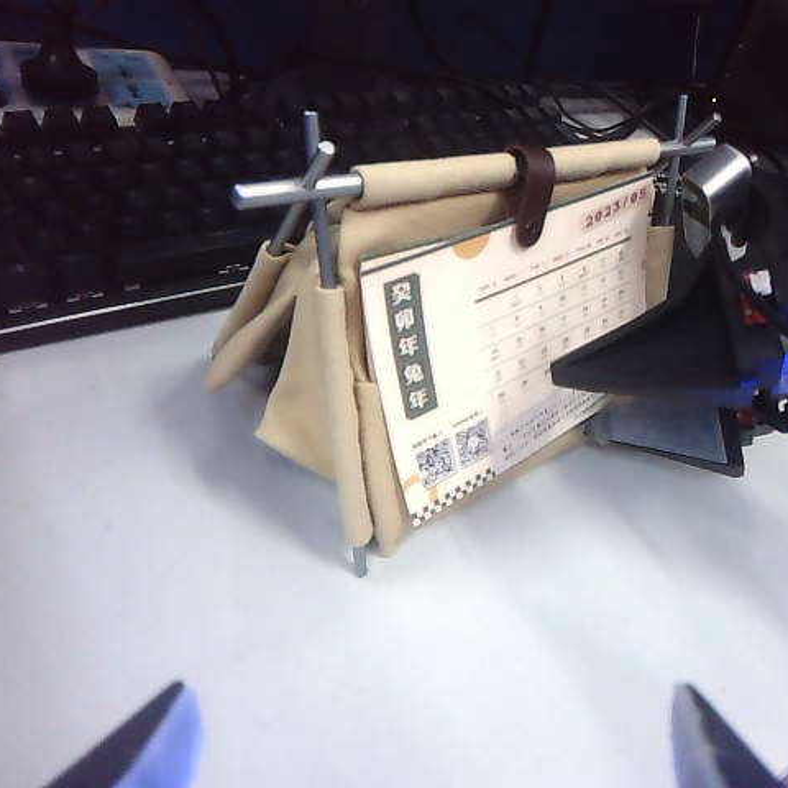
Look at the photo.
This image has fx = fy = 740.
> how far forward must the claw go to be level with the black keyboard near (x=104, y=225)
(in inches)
12.0 inches
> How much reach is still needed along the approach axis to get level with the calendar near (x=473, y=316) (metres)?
0.222 metres
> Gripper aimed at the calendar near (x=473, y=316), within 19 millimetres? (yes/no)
no
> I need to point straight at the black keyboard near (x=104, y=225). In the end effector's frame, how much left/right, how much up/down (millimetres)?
left 194 millimetres and down 28 millimetres
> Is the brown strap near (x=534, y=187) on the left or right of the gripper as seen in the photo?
right
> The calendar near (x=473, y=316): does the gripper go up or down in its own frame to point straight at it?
down
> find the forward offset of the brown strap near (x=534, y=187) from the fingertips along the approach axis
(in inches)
9.4 inches
